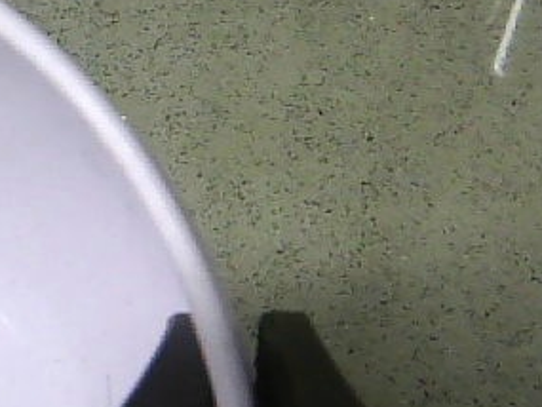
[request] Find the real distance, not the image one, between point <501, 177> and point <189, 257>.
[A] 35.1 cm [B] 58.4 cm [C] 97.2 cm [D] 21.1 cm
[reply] [A] 35.1 cm
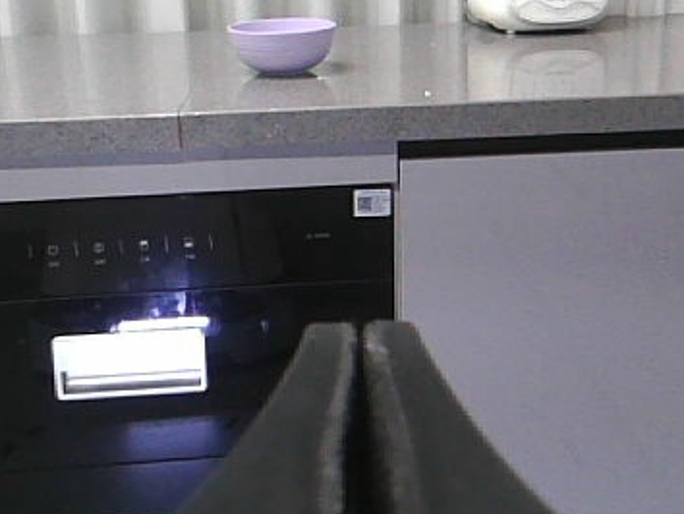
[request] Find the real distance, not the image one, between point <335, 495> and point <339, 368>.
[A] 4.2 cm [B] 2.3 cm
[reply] [B] 2.3 cm
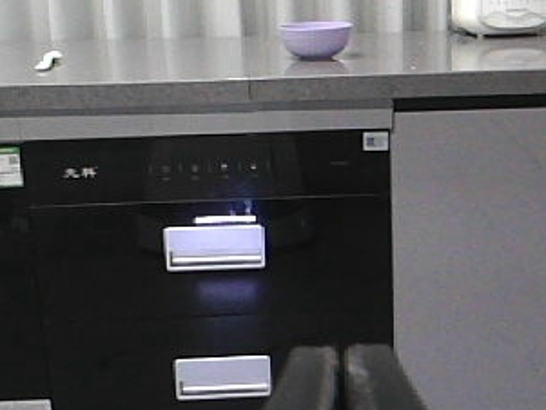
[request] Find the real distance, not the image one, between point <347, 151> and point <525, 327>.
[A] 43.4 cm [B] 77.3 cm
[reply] [A] 43.4 cm
